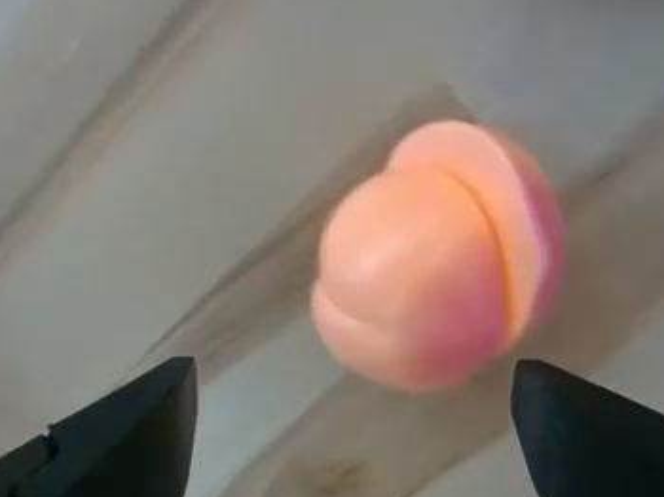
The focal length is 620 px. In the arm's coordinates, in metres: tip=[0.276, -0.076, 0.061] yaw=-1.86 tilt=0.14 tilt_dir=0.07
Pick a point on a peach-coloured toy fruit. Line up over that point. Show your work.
Peach-coloured toy fruit: pixel (439, 253)
Going straight down, the gripper lands at: (354, 341)
Gap right in the picture ≈ 0.017 m
Gap up in the picture ≈ 0.020 m
Picture right, in the arm's axes = (cos(yaw), sin(yaw)) = (cos(-1.86), sin(-1.86)) = (-0.285, -0.958)
Picture up, in the arm's axes = (-sin(yaw), cos(yaw)) = (0.958, -0.285)
Move = gap right · picture right + gap up · picture up = 0.017 · (-0.285, -0.958) + 0.020 · (0.958, -0.285) = (0.014, -0.022) m
New position = tip + move = (0.276, -0.076) + (0.014, -0.022) = (0.290, -0.098) m
Distance to move = √(0.014² + (-0.022)²) = 0.026 m
Already lined up (within 0.02 m)? 0.026 ≥ 0.02, so no
